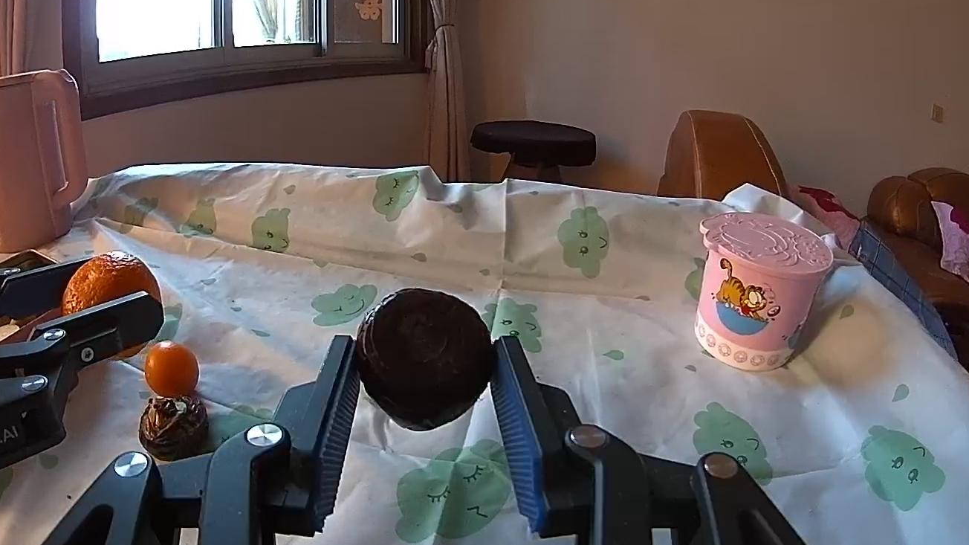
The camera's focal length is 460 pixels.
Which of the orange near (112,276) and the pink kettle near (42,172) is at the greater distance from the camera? the pink kettle
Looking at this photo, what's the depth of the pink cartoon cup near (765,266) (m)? Maybe 0.217 m.
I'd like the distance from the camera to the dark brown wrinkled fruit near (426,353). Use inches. It's about 4.4 in away.
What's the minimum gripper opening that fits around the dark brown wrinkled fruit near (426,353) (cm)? Around 3.6 cm across.
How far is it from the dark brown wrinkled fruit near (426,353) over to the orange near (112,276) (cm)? It's about 12.6 cm.
